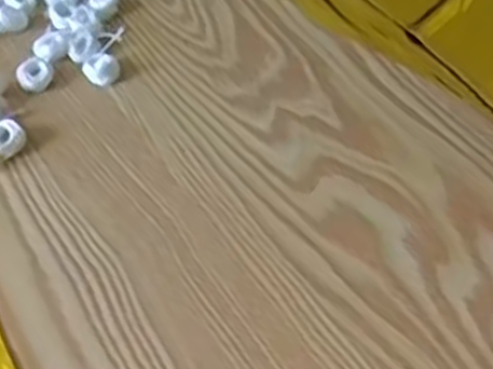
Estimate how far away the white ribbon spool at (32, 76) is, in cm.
52.3
